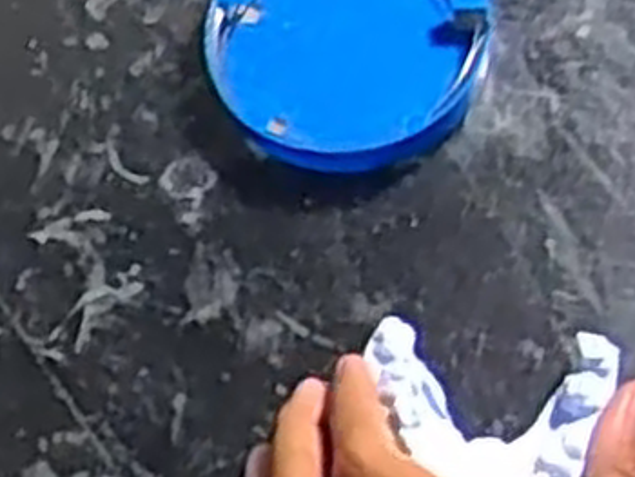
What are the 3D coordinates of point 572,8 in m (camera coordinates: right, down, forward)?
(0.073, -0.066, 0.393)

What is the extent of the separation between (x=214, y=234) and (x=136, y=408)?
52 millimetres

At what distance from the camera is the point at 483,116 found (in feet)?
1.258

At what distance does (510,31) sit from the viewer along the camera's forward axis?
39.3 centimetres

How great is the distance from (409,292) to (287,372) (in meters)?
0.038

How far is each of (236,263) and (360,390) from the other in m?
0.060

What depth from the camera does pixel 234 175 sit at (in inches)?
15.39

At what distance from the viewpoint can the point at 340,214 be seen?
38.1 centimetres

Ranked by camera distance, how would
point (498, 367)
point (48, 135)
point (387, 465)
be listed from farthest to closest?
point (48, 135)
point (498, 367)
point (387, 465)

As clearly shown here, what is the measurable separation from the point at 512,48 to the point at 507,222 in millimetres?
53

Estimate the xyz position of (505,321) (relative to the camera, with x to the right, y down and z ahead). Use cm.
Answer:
(4.9, 2.2, 36.4)

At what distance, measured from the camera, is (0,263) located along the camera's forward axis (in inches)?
15.31

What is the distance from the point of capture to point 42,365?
376mm

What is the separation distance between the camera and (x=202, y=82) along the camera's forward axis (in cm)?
39.9

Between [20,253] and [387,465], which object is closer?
[387,465]

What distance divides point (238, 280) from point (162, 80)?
0.067 m

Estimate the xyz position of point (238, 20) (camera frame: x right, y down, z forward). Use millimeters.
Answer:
(-23, -63, 403)

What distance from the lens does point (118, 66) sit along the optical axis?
40.8cm

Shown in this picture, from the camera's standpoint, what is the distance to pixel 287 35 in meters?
0.401

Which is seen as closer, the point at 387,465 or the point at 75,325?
the point at 387,465

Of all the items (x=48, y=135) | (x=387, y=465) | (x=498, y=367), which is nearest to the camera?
(x=387, y=465)

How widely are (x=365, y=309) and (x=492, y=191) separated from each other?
0.155 feet

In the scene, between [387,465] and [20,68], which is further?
[20,68]
